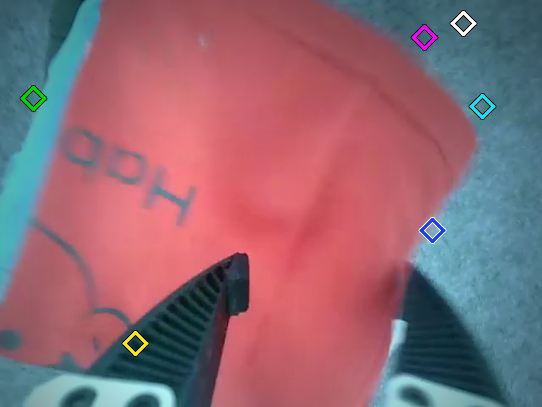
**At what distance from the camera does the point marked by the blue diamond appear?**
25.4 centimetres.

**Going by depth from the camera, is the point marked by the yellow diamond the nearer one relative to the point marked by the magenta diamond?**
Yes.

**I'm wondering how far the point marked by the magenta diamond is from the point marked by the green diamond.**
23.3 centimetres.

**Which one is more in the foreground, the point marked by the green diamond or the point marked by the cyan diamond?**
The point marked by the green diamond.

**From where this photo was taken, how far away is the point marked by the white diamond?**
24.0 centimetres.

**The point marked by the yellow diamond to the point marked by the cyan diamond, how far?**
24.9 centimetres.

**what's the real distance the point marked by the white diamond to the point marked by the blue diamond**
13.2 centimetres.

